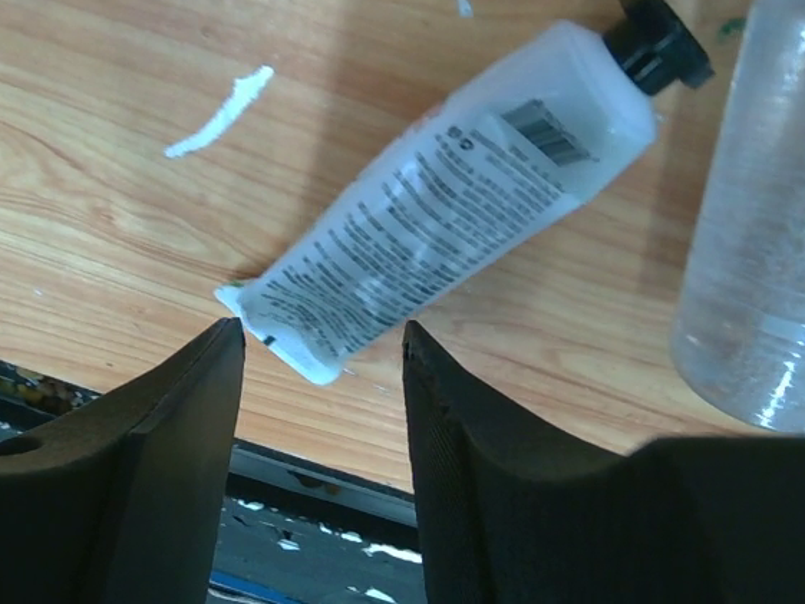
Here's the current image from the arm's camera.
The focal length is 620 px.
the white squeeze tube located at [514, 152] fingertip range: 7 centimetres
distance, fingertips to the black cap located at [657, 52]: 9 centimetres
